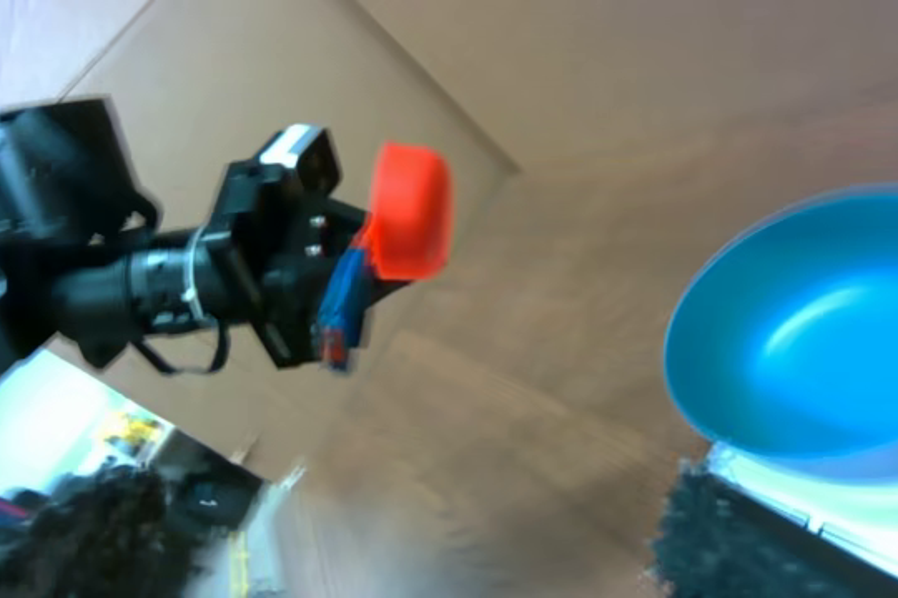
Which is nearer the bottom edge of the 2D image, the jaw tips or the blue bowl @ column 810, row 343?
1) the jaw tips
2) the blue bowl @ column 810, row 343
1
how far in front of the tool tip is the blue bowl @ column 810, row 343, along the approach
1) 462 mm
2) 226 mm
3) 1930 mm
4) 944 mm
2
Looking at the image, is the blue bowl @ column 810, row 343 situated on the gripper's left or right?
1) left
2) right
2
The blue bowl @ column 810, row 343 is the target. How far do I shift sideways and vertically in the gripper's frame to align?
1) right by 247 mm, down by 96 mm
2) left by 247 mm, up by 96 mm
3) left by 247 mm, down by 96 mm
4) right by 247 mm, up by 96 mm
1
